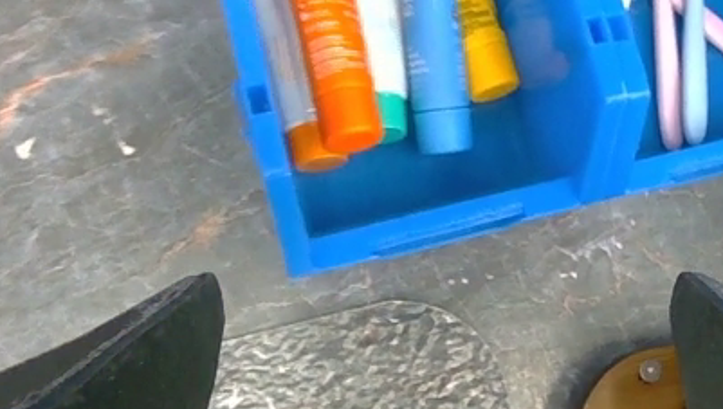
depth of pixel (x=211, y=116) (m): 0.413
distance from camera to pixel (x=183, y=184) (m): 0.407
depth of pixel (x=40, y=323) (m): 0.392
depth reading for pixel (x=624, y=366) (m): 0.383
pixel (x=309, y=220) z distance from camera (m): 0.405
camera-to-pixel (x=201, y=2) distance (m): 0.422
